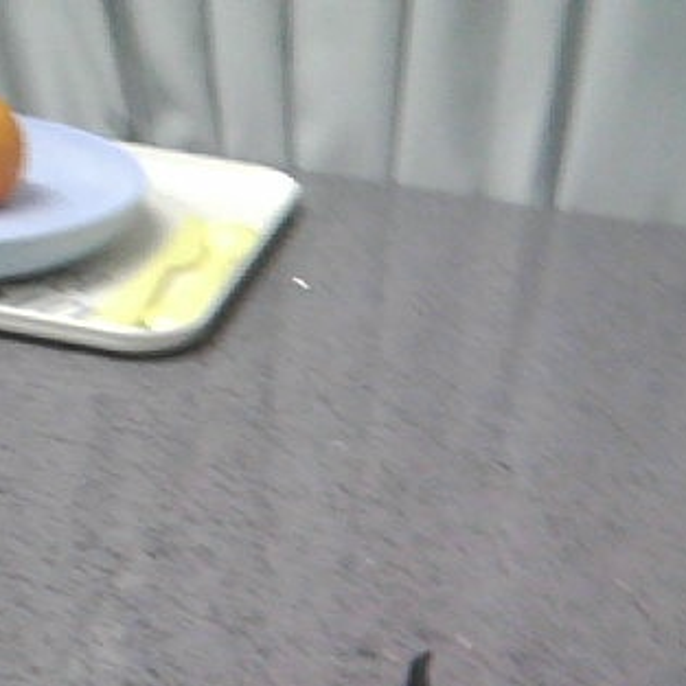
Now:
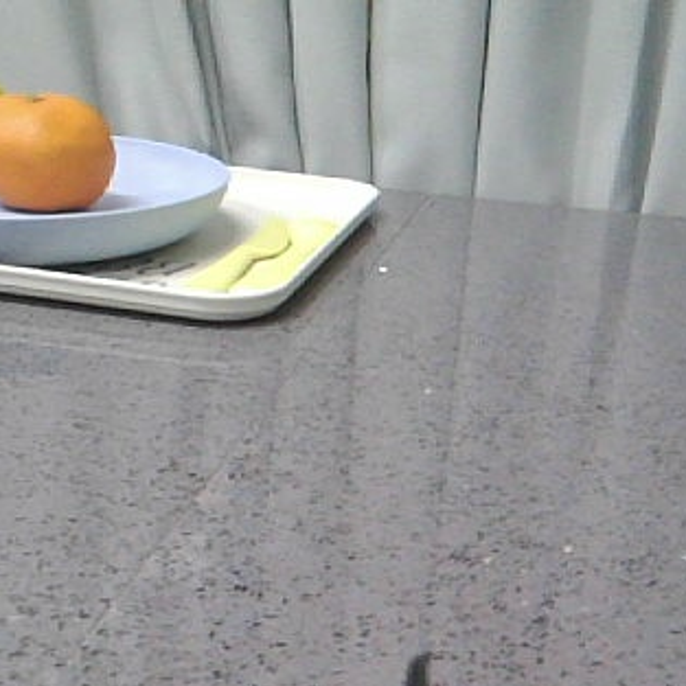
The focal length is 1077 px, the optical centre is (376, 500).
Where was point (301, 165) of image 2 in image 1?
[217, 142]
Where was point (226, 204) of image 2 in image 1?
[143, 199]
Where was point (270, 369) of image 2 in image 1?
[188, 413]
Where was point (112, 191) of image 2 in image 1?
[27, 179]
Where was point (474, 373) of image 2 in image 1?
[386, 418]
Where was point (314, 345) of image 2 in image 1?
[232, 381]
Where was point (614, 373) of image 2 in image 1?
[519, 417]
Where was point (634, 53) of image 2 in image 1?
[554, 49]
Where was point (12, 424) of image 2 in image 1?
out of view
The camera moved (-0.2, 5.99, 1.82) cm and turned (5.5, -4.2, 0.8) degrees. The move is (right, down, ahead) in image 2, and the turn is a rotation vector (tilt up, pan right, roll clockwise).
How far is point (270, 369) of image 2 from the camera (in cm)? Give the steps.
Same point in image 1: (188, 413)
Lens distortion: small
With the camera's turn undone = (188, 413) rotated by (-5.5, 4.2, -0.8) degrees = (269, 519)
Parallax in y = 519 - 369 = 150 px
Pixels from centre = 519 - 500 = 19 px
Depth = (focal length * move down - pixels from centre * move ahead) / parallax = (1077 * 5.99 - 19 * 1.82) / 150 = (6451.23 - 34.58) / 150 = 6416.65 / 150 = 42.8 cm
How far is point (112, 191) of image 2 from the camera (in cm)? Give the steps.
Same point in image 1: (27, 179)
Lens distortion: small
With the camera's turn undone = (27, 179) rotated by (-5.5, 4.2, -0.8) degrees = (116, 298)
Parallax in y = 298 - 191 = 107 px
Pixels from centre = 298 - 500 = -202 px
Depth = (focal length * move down - pixels from centre * move ahead) / parallax = (1077 * 5.99 - (-202) * 1.82) / 107 = (6451.23 - (-367.64)) / 107 = 6818.87 / 107 = 63.7 cm
